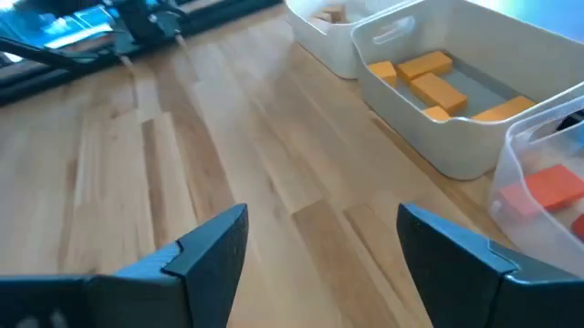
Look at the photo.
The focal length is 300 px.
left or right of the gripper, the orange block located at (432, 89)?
right
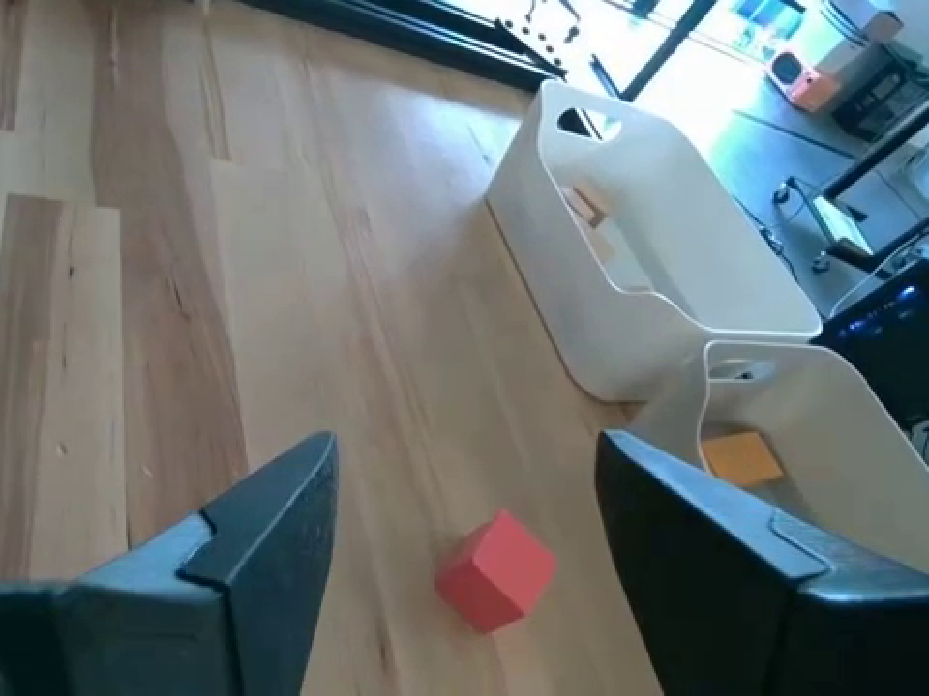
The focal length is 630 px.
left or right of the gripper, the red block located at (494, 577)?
right
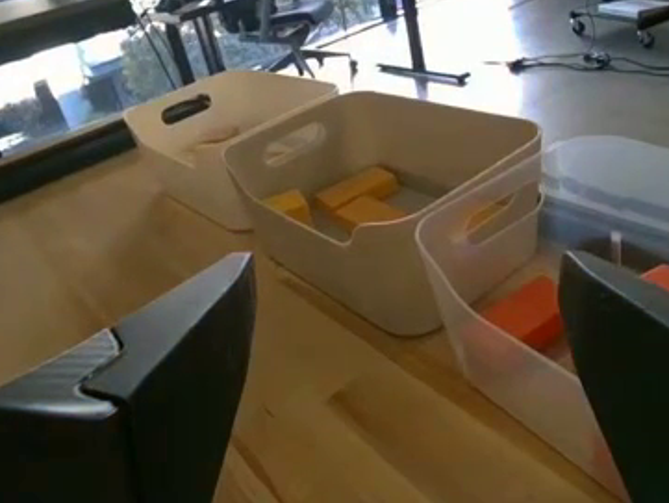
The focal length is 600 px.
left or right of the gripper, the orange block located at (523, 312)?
right
